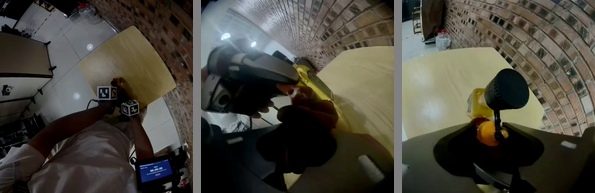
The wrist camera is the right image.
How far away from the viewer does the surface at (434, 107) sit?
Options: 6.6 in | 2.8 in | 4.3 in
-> 6.6 in
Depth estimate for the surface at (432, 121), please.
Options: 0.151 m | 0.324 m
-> 0.151 m
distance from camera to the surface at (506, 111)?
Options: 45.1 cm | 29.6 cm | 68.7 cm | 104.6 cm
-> 29.6 cm
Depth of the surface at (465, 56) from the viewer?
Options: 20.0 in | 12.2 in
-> 12.2 in
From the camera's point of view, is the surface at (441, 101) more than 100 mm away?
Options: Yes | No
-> Yes
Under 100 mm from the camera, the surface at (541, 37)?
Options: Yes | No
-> No
